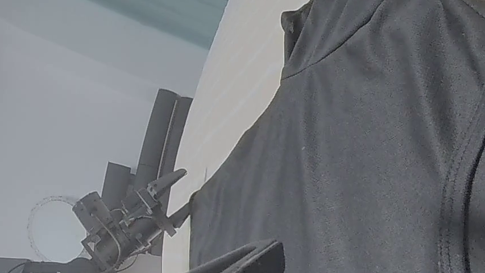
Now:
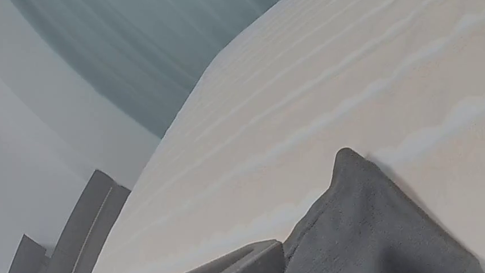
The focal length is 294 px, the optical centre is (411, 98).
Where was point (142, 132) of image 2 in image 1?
[191, 47]
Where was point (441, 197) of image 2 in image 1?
out of view
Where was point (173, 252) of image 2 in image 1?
[248, 56]
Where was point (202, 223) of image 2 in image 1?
[266, 28]
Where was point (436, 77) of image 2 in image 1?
out of view
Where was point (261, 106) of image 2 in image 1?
out of view
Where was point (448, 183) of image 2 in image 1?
out of view
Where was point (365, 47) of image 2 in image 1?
out of view
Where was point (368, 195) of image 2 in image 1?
out of view
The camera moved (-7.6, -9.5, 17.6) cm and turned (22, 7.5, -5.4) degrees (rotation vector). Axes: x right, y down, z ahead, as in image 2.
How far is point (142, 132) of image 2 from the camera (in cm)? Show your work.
Match in image 1: (191, 47)
Lens distortion: too large to triangulate
Estimated depth ≈ 175.7 cm
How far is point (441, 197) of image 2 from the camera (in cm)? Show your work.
Match in image 1: out of view, so can't triangulate
Estimated depth ≈ 13.3 cm
